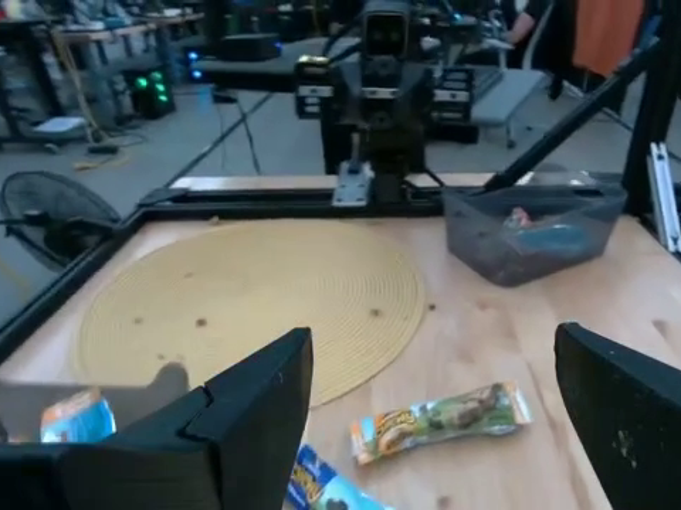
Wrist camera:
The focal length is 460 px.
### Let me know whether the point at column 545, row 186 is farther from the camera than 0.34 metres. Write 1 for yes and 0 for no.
1

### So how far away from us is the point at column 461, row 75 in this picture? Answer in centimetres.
approx. 45.3 centimetres

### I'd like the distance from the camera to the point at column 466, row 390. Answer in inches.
approx. 14.8 inches

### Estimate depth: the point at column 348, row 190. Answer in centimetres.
approx. 70.7 centimetres

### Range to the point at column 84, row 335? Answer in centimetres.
approx. 48.1 centimetres

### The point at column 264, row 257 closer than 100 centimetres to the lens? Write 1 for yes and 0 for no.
1

